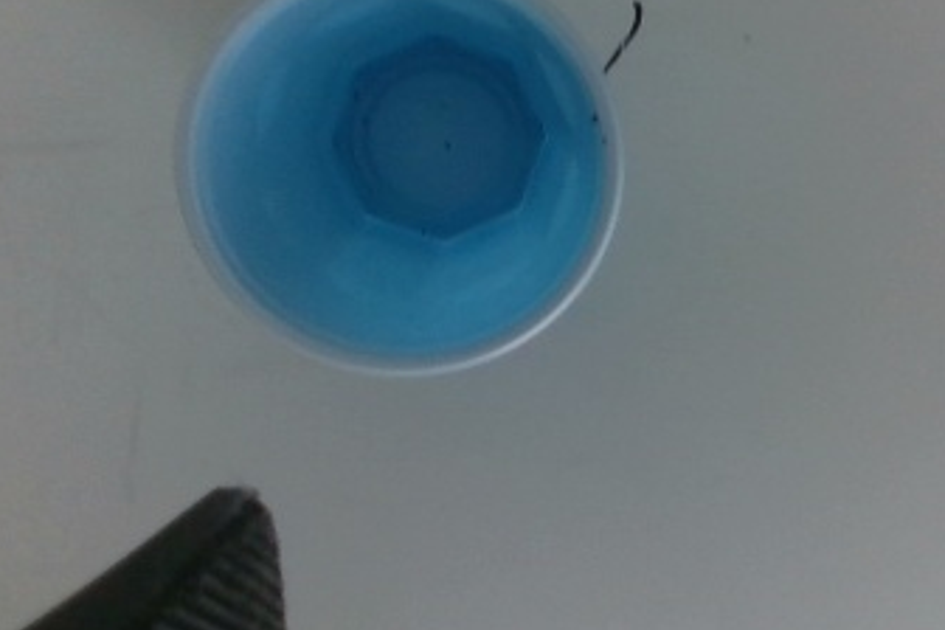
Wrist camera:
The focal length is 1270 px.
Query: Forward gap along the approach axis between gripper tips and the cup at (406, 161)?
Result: around 7.0 inches
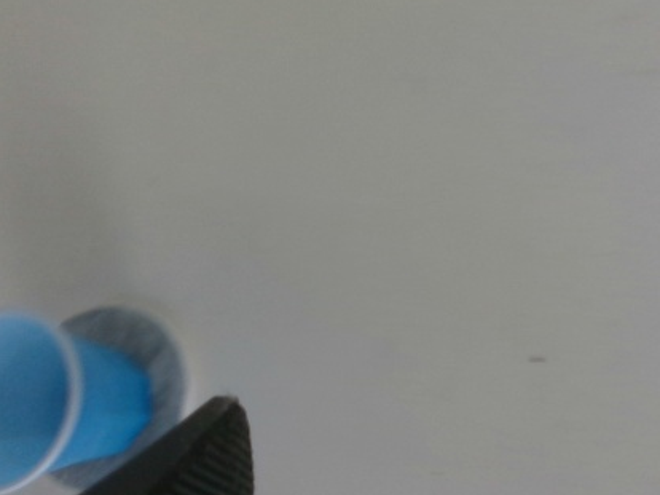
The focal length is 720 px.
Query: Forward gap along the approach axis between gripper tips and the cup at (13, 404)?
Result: around 6.8 inches
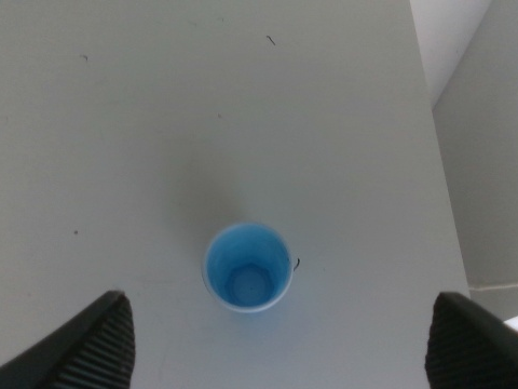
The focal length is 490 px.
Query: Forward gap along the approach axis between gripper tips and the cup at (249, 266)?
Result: around 11.9 inches
